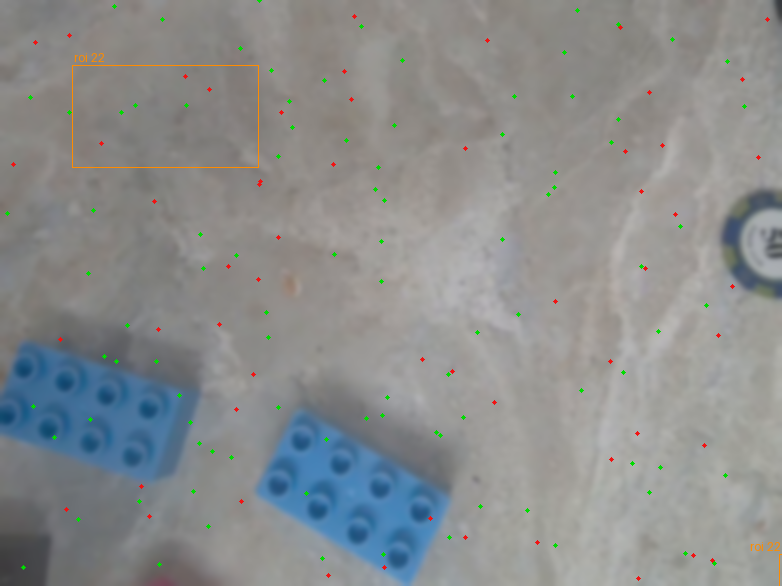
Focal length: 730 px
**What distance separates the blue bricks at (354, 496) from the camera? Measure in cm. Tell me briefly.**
The range from the camera to the blue bricks at (354, 496) is 26.2 centimeters.

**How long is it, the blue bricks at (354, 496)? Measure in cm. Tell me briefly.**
Measured along its longest side, the blue bricks at (354, 496) is about 6.3 centimeters.

